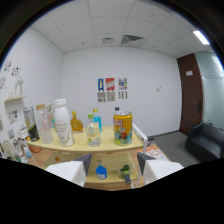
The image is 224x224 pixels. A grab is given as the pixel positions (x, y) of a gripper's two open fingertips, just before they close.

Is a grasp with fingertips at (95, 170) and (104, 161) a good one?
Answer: Yes

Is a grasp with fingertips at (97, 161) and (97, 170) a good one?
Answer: Yes

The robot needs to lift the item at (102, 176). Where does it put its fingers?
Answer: [[91, 166], [108, 168]]

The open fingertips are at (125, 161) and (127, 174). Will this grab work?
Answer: No

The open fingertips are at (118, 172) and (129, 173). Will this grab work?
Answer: No

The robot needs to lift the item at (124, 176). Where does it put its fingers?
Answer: [[115, 172], [132, 173]]

